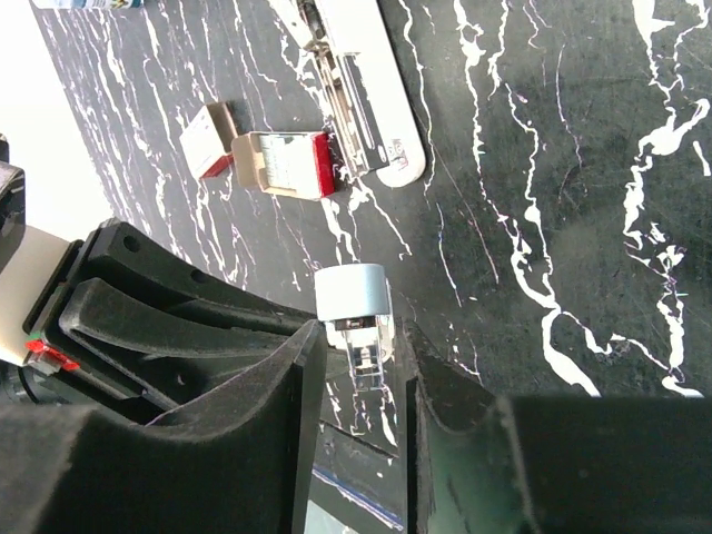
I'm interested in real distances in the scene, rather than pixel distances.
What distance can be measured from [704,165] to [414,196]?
0.13 metres

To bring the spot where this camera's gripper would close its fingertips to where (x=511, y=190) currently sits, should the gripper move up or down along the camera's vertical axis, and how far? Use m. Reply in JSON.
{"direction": "up", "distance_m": 0.051}

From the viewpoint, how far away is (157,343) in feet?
0.66

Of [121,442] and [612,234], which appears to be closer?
[121,442]

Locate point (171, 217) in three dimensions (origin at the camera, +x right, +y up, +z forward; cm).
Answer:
(-20.2, 5.4, 54.2)

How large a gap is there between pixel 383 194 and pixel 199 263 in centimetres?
32.1

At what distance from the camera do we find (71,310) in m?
0.18

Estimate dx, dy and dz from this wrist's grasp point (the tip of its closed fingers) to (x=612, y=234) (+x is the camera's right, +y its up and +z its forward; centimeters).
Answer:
(9.4, 3.1, 2.2)

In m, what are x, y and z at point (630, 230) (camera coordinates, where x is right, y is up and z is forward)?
(0.098, 0.013, 0.166)

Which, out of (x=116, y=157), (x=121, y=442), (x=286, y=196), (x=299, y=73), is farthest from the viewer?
(x=116, y=157)

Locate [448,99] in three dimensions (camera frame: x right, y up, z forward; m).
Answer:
(0.040, 0.072, 0.207)

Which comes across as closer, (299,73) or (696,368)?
(696,368)

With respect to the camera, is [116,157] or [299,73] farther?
[116,157]

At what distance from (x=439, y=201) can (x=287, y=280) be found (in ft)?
0.60

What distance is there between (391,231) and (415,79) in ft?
0.27

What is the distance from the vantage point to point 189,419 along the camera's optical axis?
74 millimetres

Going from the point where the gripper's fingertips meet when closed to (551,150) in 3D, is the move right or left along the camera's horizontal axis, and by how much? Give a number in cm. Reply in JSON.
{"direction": "right", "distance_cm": 7.4}

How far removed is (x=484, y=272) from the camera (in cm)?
22.5

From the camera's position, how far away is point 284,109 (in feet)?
1.00

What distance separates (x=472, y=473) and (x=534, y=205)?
6.35 inches

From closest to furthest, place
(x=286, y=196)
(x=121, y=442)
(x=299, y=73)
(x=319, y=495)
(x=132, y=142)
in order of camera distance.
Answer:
(x=121, y=442) → (x=299, y=73) → (x=286, y=196) → (x=319, y=495) → (x=132, y=142)

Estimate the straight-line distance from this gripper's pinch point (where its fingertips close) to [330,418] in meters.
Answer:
0.28

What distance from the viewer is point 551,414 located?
3.5 centimetres

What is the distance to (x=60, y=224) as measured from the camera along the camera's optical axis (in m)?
0.74

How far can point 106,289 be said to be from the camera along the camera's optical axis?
0.20 m

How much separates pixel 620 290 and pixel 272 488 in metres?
0.15

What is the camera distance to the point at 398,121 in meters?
0.22
